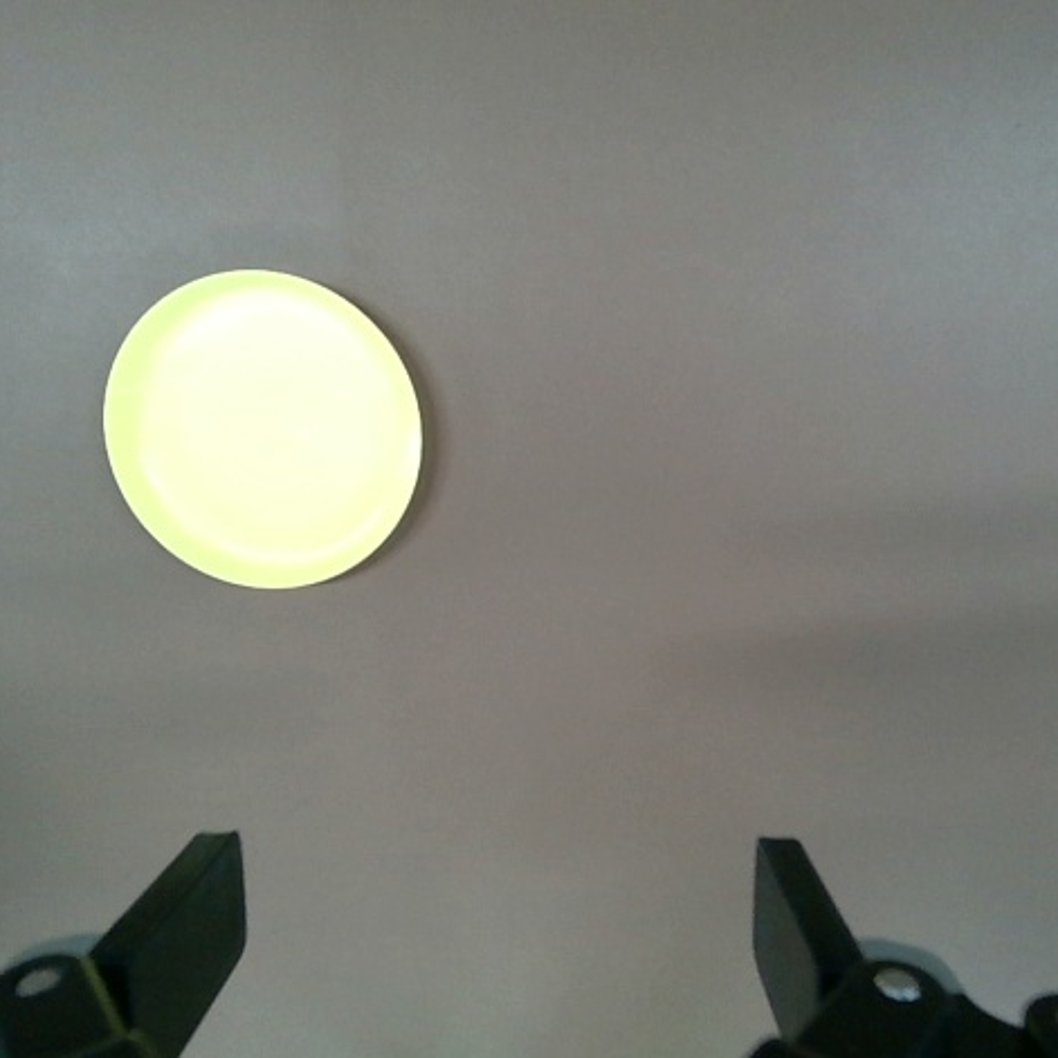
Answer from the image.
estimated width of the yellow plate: 188 mm
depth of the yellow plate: 518 mm
